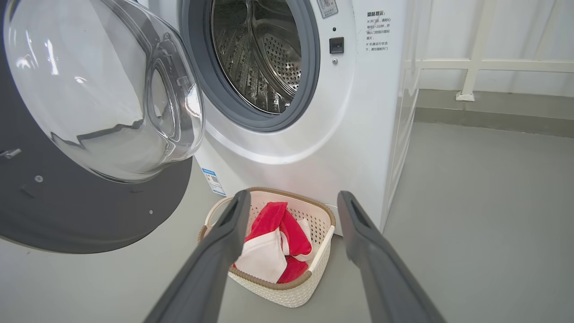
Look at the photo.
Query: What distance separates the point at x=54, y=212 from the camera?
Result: About 24.4 cm.
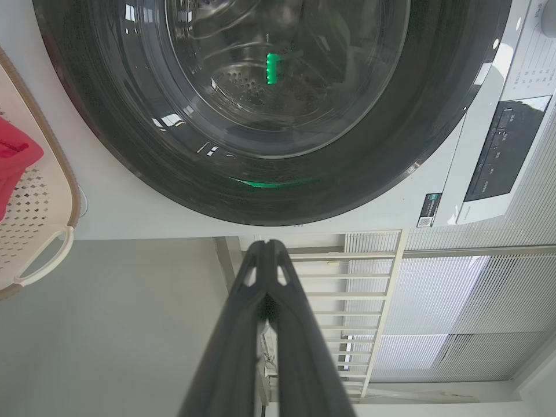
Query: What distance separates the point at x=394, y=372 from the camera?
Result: About 242.1 cm.
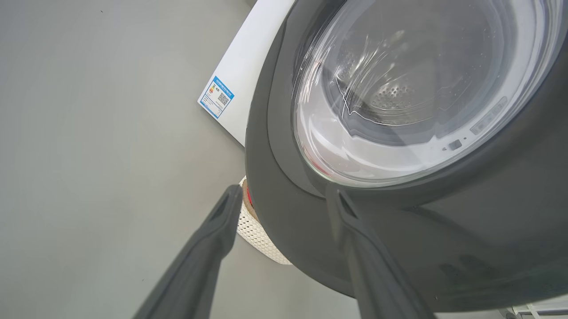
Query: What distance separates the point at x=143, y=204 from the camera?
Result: About 45.4 cm.
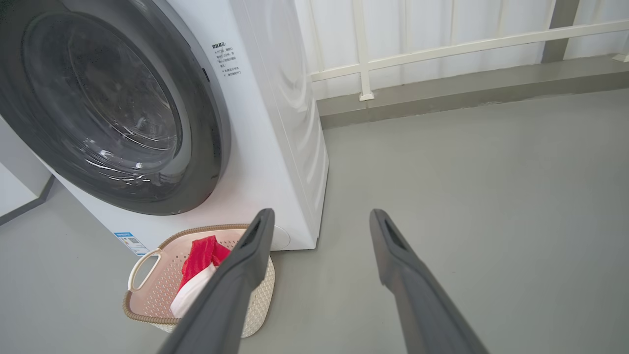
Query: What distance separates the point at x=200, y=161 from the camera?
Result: About 45.3 cm.
